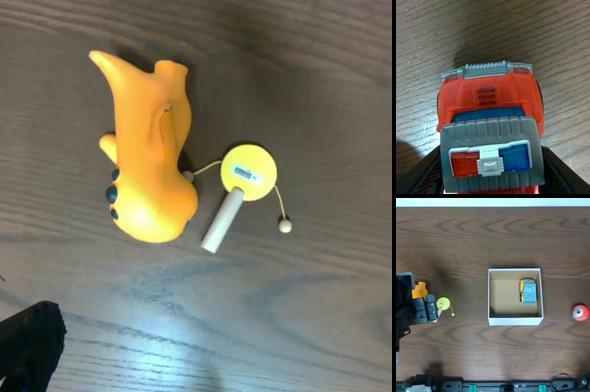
To line the gripper up with the yellow disc toy at pixel (248, 172), it needs to move 0.8 inches right.
In the gripper's forward direction, the gap from the tips to the yellow disc toy at pixel (248, 172) measures 8.6 inches.
The straight-line distance between the gripper tips and the orange toy animal at pixel (146, 153) is 7.1 inches.
